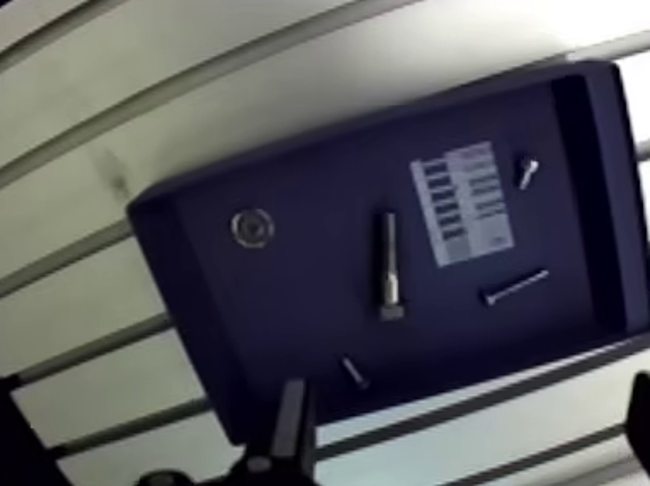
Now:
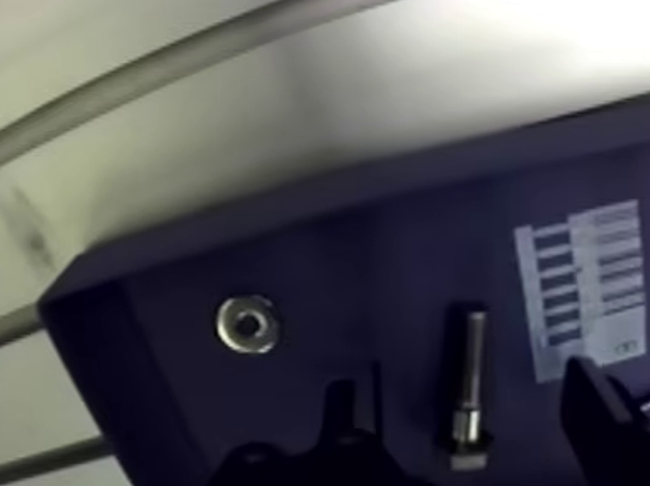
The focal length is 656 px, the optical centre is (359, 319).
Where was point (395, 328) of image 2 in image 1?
[342, 228]
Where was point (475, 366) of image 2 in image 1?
[391, 248]
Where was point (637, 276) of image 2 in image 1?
[497, 191]
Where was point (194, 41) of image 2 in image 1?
[217, 60]
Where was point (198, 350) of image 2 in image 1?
[221, 246]
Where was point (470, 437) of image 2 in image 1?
[393, 299]
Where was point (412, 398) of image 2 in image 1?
[356, 276]
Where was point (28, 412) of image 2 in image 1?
[104, 302]
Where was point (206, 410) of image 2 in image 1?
[225, 289]
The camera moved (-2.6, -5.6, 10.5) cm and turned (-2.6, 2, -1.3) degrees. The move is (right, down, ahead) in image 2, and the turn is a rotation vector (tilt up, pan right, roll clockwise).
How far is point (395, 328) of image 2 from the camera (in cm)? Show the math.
Same point in image 1: (342, 228)
Lens distortion: small
Without the rotation = (342, 228) rotated by (2.6, -2, 1.3) degrees = (321, 197)
Shift in y = 197 − 328 = -131 px
Pixels from centre = 197 − 319 = -122 px
Depth = (focal length × move down − pixels from centre × move ahead) / shift = (656 × (-5.6) − (-122) × 10.5) / (-131) = (-3673.6 − (-1281)) / (-131) = -2392.6 / (-131) = 18.3 cm
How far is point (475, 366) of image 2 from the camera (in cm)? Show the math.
Same point in image 1: (391, 248)
Lens distortion: small
Without the rotation = (391, 248) rotated by (2.6, -2, 1.3) degrees = (370, 218)
Shift in y = 218 − 366 = -148 px
Pixels from centre = 218 − 319 = -101 px
Depth = (focal length × move down − pixels from centre × move ahead) / shift = (656 × (-5.6) − (-101) × 10.5) / (-148) = (-3673.6 − (-1060.5)) / (-148) = -2613.1 / (-148) = 17.7 cm
